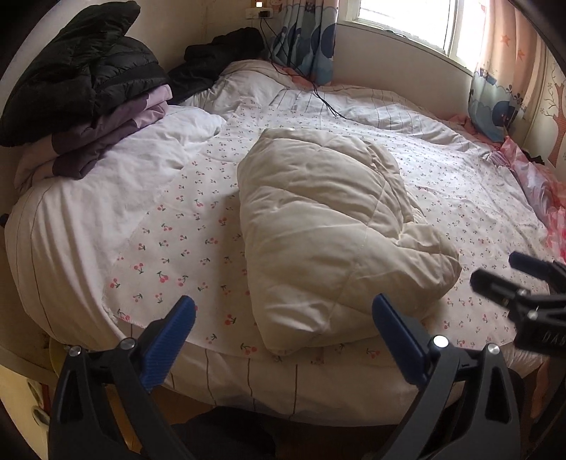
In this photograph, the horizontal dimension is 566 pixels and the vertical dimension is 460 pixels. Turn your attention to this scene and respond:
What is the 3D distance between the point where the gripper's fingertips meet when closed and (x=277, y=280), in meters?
0.066

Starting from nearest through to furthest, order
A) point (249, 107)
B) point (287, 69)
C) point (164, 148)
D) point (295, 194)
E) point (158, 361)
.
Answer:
point (158, 361) → point (295, 194) → point (164, 148) → point (249, 107) → point (287, 69)

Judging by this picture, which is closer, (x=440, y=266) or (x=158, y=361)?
(x=158, y=361)

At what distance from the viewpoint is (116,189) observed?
10.51 inches

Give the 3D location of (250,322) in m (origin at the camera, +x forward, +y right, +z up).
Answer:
(0.247, -0.039, -0.102)

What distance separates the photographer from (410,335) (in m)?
0.072

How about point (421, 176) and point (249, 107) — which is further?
point (249, 107)

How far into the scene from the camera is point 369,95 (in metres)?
0.858

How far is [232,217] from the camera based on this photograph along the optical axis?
1.181 ft

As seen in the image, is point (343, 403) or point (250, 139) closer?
point (343, 403)

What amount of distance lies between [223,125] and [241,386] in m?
0.659

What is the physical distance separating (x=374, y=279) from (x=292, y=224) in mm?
93

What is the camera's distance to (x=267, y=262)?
0.681 ft

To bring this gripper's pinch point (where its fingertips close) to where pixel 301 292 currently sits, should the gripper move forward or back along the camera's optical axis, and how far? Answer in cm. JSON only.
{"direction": "forward", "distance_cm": 5.4}

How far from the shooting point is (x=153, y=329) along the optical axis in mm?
76

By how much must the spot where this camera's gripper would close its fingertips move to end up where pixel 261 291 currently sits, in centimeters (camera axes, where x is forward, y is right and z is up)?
(7.0, -1.9, -1.6)

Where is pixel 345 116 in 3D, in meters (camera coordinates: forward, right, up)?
(0.738, 0.247, 0.478)

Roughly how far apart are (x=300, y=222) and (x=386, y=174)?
15.9cm

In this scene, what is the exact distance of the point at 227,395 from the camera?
20.9 centimetres

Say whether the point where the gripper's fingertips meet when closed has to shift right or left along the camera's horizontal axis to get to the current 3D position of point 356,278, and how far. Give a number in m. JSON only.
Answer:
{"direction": "right", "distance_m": 0.063}

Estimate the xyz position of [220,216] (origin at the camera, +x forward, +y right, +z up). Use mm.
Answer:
(358, -104, 37)

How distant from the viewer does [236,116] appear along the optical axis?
0.643 meters

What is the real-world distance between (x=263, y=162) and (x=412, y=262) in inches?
8.71

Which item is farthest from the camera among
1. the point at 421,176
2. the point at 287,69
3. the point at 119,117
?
the point at 287,69

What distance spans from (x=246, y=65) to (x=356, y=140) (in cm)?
77.3

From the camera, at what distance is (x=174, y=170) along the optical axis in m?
0.378

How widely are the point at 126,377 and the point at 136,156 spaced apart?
1.330 feet
